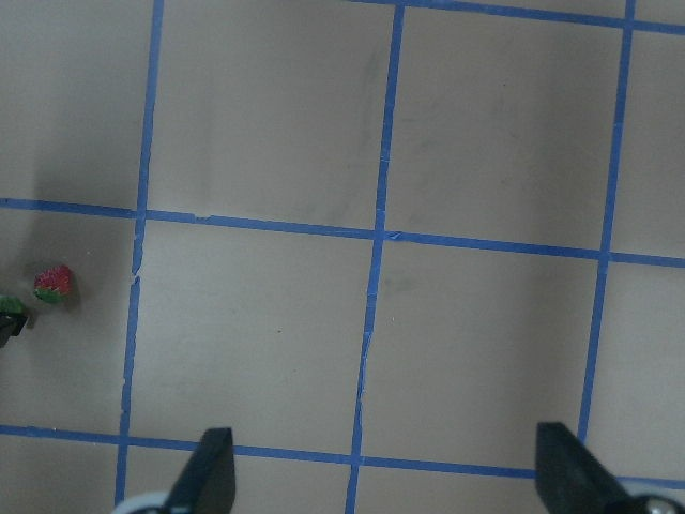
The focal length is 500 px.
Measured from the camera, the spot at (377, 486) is 52.6 cm away.
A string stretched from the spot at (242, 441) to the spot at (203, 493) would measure 43.3 cm.
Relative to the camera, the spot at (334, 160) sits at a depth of 50.7 cm.
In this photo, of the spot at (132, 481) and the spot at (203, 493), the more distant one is the spot at (132, 481).
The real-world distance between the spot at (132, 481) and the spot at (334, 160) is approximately 39.7 cm.
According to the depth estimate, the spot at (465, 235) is 51.3 cm from the camera.
